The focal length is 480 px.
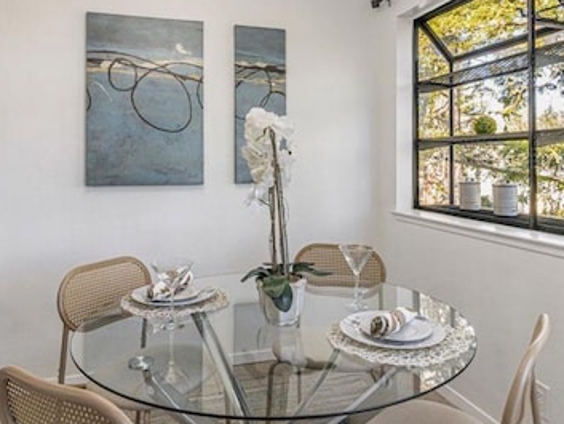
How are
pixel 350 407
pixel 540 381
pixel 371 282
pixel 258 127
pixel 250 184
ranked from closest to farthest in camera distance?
pixel 350 407
pixel 258 127
pixel 540 381
pixel 371 282
pixel 250 184

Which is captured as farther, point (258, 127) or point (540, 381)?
point (540, 381)

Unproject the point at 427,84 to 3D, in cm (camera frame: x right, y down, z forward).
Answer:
(88, -77, 284)

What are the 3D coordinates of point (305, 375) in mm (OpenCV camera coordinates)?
(63, 419, 1303)

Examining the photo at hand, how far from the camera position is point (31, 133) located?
254 cm

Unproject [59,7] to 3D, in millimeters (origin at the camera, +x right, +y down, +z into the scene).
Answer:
(-1186, -1096, 2511)

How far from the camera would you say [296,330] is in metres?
1.55

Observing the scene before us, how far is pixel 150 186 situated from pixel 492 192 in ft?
5.95

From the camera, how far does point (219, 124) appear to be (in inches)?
111

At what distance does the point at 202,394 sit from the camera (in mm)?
1247

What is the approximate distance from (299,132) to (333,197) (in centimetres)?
47

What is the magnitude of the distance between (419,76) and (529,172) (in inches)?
40.8

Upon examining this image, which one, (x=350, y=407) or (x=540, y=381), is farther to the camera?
(x=540, y=381)

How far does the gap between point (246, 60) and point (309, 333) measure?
1.83m

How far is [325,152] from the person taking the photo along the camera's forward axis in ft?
9.99

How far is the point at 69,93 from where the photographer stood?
2.57m

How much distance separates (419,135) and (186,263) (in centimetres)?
178

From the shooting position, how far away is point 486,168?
2483 mm

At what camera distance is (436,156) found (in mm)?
2848

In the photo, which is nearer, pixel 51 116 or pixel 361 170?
pixel 51 116

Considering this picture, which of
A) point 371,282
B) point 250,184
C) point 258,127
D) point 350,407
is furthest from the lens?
point 250,184

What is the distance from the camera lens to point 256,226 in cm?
295

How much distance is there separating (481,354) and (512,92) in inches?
48.9
